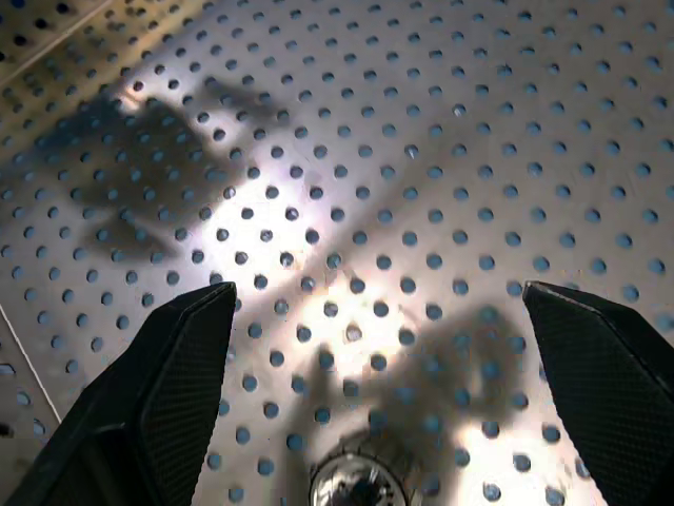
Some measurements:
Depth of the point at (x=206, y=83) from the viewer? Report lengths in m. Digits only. 0.241
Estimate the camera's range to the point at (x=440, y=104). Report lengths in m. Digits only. 0.214
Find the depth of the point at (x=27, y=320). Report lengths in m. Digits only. 0.206
